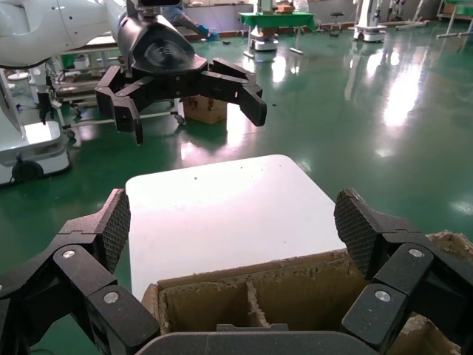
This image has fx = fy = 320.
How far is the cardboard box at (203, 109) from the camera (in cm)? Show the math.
Real span: about 43.3 cm
Edge pixels: (183, 104), (226, 115)
Span in the image = sqrt((226 - 183)^2 + (115 - 104)^2) = 44 px
Distance = focal length * real span / span in the image = 320 * 43.3 / 44 = 314.9 cm
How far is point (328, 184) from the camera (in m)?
2.255
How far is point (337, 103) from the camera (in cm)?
349.9
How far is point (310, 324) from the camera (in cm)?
43.3
